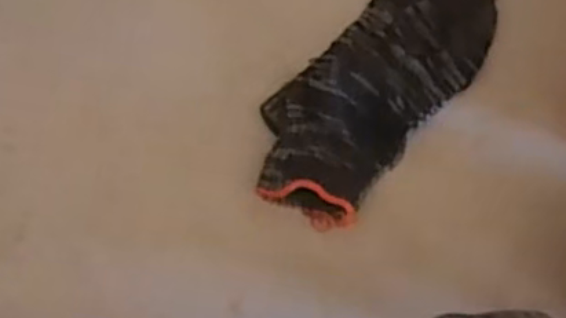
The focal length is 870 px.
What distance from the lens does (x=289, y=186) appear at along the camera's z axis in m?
0.47

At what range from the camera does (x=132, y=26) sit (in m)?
0.52

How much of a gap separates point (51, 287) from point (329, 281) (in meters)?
0.17

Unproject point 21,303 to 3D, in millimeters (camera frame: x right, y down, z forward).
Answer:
(-155, 86, 529)

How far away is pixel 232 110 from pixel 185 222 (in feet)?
0.23

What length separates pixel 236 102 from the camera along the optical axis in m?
0.51

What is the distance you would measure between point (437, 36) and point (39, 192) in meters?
0.25

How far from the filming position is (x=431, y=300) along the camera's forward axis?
18.82 inches

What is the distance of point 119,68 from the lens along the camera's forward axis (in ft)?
1.73

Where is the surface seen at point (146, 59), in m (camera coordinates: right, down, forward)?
(-0.080, -0.058, 0.524)

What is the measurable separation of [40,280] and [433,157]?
0.24m

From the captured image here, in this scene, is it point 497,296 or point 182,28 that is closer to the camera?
point 497,296

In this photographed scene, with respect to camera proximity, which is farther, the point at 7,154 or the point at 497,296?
the point at 7,154

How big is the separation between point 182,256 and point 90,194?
0.221ft

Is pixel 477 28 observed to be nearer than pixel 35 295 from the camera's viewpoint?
Yes

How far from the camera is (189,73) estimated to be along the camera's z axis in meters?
0.52

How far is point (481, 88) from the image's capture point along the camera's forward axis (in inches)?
18.65

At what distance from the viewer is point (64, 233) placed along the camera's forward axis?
52.8cm

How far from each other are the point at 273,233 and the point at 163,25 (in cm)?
13.9

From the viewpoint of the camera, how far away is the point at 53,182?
533 millimetres

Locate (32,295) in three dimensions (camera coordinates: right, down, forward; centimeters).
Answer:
(-14.9, 8.1, 52.8)
